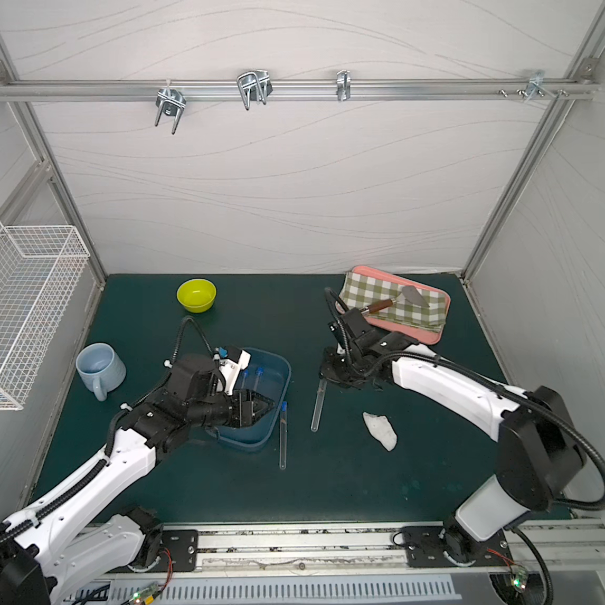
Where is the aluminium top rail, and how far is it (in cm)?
(545, 88), 76.2 cm
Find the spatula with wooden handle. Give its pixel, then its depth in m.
(411, 293), 1.186 m
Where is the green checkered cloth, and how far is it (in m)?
(367, 290), 1.199 m
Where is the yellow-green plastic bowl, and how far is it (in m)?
(196, 295), 1.151 m
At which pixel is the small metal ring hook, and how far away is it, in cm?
(344, 87), 79.5 cm
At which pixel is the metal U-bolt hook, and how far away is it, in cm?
(170, 101), 81.6 cm
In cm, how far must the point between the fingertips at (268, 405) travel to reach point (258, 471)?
19.6
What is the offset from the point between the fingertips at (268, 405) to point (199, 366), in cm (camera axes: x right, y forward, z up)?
-11.0, -14.4, 9.8
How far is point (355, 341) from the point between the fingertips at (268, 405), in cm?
22.1
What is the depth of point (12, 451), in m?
0.838
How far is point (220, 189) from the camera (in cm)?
106.0
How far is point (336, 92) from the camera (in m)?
0.797
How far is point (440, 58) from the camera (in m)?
0.802
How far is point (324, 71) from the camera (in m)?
0.816
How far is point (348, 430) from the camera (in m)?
0.905
